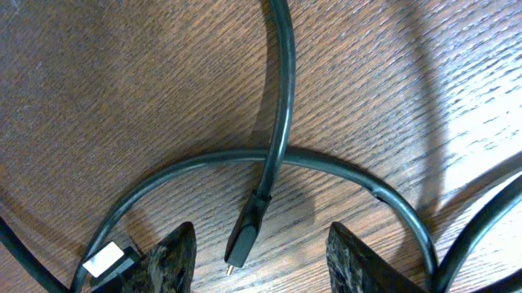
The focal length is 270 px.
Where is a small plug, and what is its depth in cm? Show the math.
Pixel: (241, 239)
Endpoints: (230, 264), (260, 199)
Apparent size = sqrt((260 - 230)^2 + (264 - 199)^2) = 72 px
Real size ≈ 2.8 cm
Depth = focal length * real size / apparent size = 270 * 2.8 / 72 = 10.5 cm
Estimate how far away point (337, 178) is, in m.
0.102
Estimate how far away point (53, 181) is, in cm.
12.6
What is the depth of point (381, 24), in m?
0.082
